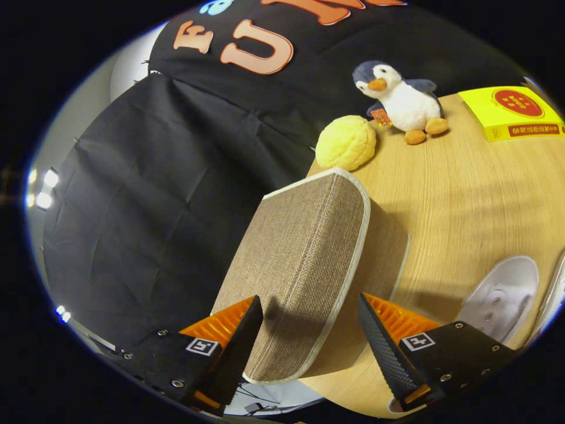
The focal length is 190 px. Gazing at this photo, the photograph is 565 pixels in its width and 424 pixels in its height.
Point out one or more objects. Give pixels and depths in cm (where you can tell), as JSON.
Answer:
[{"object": "flat yellow carton", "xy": [512, 112]}, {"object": "yellow plush ball", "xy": [345, 143], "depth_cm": 38.0}, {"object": "brown fabric storage box", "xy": [306, 247], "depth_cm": 15.5}, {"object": "plush penguin", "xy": [404, 103], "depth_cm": 25.8}, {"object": "wooden table", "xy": [471, 194], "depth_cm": 17.4}]

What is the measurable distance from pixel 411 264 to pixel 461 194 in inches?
5.70

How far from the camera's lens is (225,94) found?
79.1 centimetres

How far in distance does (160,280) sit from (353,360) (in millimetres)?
919

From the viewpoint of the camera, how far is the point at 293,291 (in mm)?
141

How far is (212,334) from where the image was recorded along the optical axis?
83mm

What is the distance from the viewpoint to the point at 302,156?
3.206ft

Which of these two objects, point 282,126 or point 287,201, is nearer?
point 287,201

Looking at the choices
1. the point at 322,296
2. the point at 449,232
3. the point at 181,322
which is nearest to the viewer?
the point at 322,296

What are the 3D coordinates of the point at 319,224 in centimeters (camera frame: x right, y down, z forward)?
(3.1, 1.2, 16.1)

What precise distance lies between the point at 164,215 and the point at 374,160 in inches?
34.43

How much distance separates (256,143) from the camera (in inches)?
36.16

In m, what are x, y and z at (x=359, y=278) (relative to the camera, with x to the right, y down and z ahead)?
(0.079, 0.081, 0.181)

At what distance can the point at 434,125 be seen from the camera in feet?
0.806

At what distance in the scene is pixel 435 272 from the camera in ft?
0.582

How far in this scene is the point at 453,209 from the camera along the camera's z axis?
0.639ft

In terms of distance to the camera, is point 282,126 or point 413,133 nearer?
point 413,133

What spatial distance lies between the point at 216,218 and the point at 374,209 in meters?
0.806
